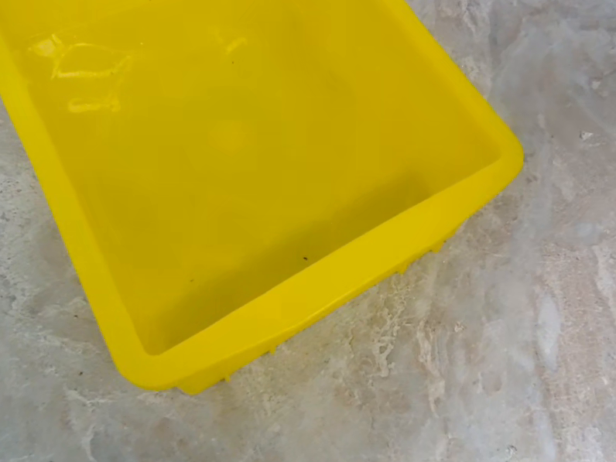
Estimate the camera's range to the bin near (511, 152). Report lengths in meters. roughly 0.216 meters
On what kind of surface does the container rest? On a mottled, stone-like surface
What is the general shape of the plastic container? Rectangular with rounded corners
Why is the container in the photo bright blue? The container is not blue; it is yellow.
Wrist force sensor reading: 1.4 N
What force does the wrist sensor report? The wrist sensor reports a force of 1.4 N.
Which is more close to camera, the spot at pixel (573, 114) or the spot at pixel (134, 443)? the spot at pixel (134, 443)
